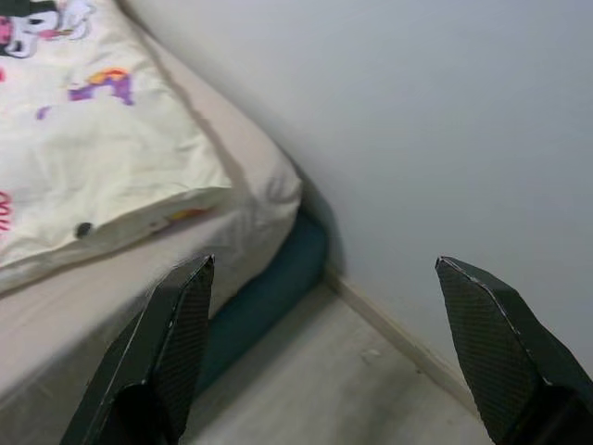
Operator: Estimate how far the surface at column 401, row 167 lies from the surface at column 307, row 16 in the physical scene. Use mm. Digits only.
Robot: 195
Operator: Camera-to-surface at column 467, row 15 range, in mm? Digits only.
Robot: 277
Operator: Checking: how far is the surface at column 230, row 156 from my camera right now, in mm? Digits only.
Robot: 523
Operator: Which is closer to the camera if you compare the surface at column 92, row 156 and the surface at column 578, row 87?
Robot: surface at column 578, row 87
